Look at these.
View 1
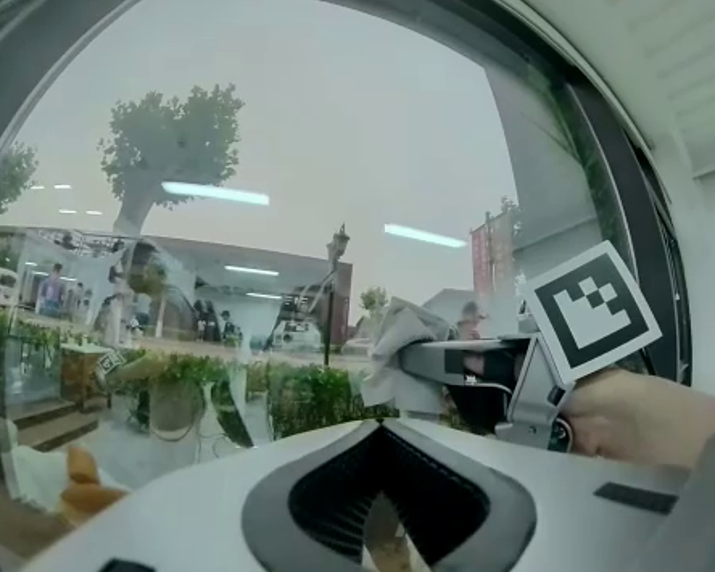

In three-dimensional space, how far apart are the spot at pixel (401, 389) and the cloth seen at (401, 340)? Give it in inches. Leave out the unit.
1.7

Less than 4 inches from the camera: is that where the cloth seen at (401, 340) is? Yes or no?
No

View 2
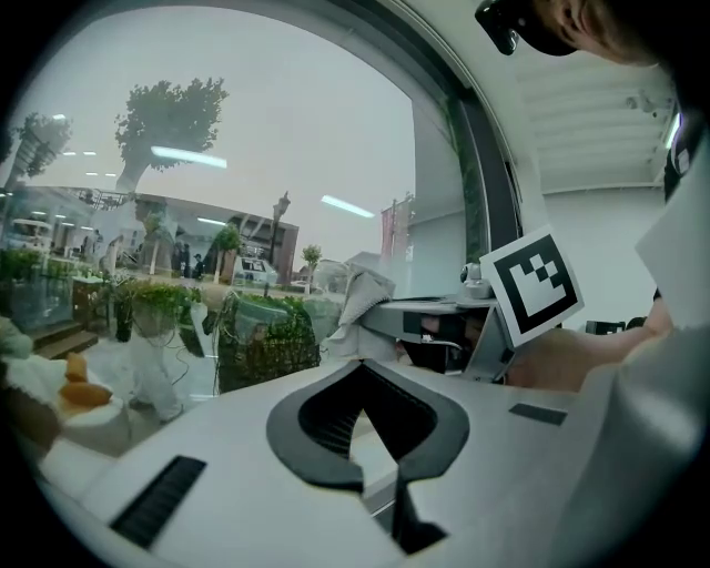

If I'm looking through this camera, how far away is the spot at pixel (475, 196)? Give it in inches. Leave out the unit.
26.4

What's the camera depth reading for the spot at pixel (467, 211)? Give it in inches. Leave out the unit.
27.9

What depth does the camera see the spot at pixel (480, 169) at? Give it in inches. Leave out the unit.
25.1

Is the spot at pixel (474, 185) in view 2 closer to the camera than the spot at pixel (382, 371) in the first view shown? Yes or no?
No

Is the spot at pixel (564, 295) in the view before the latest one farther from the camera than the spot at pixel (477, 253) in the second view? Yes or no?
No

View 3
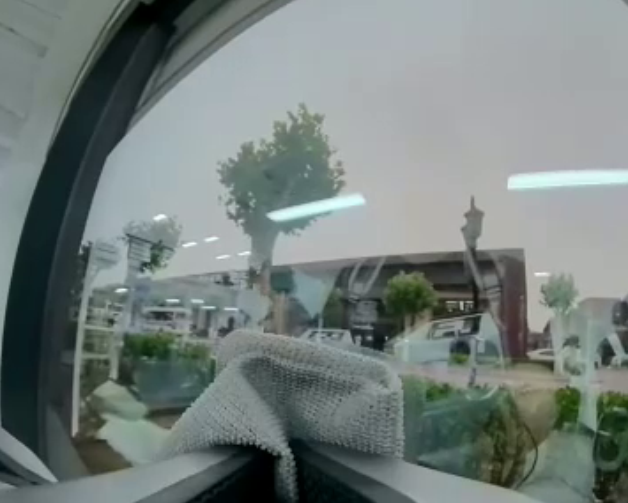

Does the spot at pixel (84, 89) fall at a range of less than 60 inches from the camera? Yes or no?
Yes

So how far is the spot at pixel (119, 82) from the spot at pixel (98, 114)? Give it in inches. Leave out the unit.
7.3

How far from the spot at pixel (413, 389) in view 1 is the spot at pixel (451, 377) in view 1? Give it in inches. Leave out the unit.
1.7

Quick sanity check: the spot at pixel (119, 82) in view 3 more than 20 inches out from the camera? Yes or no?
Yes

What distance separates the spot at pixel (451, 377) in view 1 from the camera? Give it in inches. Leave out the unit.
6.5

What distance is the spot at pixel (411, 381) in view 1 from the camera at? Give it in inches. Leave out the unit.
7.7

